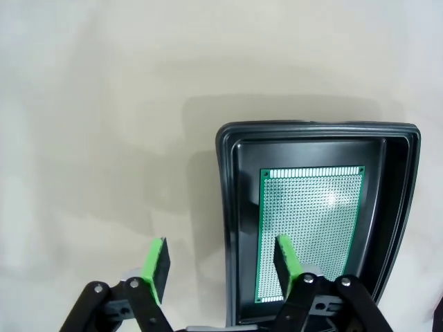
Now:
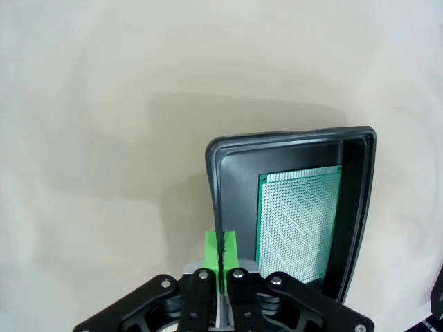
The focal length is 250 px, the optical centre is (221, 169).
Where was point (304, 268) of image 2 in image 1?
hidden
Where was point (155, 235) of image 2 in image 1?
[132, 242]
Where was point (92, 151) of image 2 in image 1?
[64, 146]
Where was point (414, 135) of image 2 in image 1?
[434, 142]
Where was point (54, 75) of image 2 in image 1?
[29, 62]
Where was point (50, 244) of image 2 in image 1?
[27, 242]
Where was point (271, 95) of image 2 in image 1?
[270, 86]
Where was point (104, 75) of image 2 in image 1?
[79, 61]
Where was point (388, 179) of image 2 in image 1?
hidden
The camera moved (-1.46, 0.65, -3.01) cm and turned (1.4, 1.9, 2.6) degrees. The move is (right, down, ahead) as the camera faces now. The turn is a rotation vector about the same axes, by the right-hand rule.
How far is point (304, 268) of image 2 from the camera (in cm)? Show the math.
Match in image 1: hidden, so can't triangulate
Depth ≈ 19.9 cm
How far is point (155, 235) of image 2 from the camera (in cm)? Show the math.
Match in image 1: (132, 242)
Lens distortion: too large to triangulate
Depth ≈ 20.2 cm
